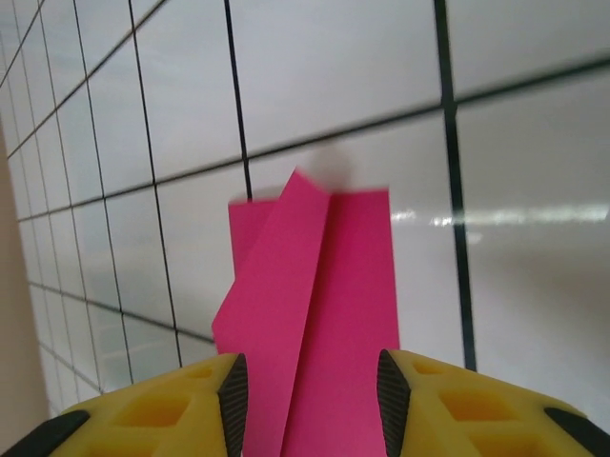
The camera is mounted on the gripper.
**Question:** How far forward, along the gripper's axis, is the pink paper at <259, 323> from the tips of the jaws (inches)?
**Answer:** 2.5 in

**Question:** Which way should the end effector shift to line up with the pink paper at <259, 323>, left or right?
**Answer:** Left

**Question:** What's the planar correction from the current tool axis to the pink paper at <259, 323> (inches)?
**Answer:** 0.9 in to the left / 1.5 in down

